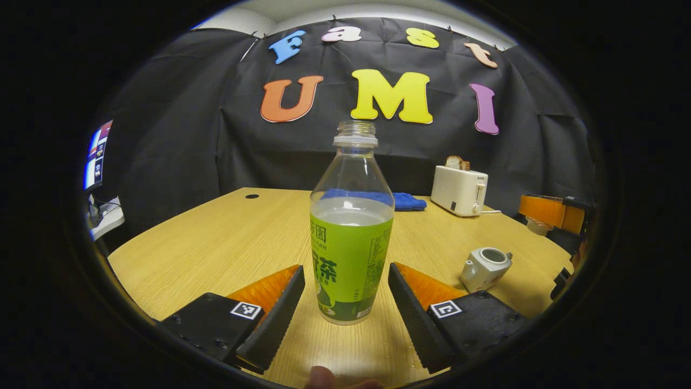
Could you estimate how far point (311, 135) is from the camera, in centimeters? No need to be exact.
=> About 63 cm from the camera.
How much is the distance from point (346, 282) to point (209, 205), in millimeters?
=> Somewhere around 521 mm.
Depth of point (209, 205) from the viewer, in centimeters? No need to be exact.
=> Approximately 41 cm.
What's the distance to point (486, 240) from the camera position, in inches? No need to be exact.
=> Close to 11 in.
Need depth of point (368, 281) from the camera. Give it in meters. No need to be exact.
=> The depth is 0.12 m.
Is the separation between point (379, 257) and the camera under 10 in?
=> Yes.
